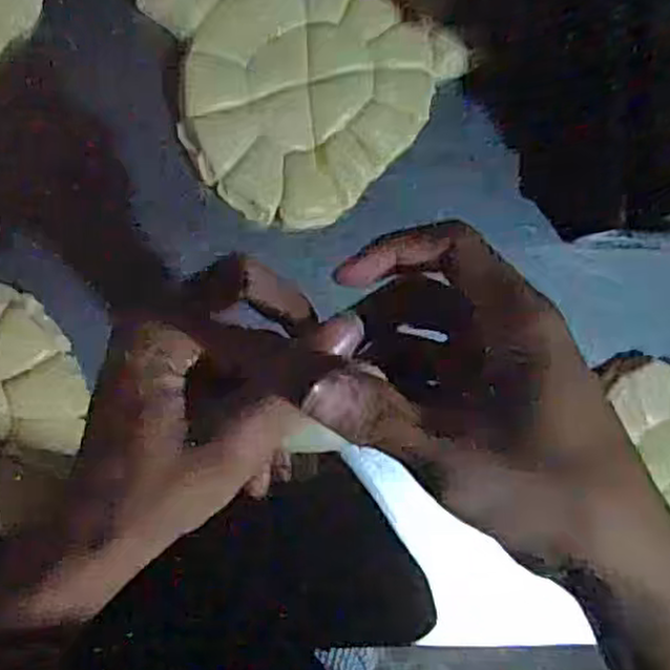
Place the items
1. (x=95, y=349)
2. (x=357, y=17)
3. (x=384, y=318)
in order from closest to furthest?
(x=384, y=318) → (x=95, y=349) → (x=357, y=17)

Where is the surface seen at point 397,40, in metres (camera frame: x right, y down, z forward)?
(0.036, -0.195, 0.521)

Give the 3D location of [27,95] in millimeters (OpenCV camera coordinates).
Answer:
(-195, -151, 452)

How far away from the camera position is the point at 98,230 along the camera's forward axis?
1.524ft

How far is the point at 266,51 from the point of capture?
0.495 meters

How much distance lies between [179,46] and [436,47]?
17.4cm

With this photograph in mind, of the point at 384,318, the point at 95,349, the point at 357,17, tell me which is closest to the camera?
the point at 384,318

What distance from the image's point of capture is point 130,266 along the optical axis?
1.536ft

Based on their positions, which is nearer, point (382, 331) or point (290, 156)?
point (382, 331)

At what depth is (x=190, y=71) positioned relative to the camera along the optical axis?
48.0 cm

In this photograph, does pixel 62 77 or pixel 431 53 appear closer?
pixel 62 77

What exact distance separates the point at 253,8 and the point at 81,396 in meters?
0.275

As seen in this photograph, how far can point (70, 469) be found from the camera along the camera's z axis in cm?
44.4

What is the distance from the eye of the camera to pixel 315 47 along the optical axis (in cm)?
50.4

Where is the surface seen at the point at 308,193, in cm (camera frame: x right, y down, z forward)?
(-2.2, -9.3, 50.3)

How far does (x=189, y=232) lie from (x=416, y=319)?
21.5cm

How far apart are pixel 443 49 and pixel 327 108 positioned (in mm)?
95

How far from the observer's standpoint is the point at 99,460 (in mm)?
449

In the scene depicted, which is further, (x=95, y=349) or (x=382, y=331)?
(x=95, y=349)

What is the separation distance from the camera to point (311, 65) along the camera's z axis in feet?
1.646

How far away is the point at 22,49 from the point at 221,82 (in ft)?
0.412

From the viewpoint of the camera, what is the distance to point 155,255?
0.474m

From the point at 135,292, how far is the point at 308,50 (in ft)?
0.636
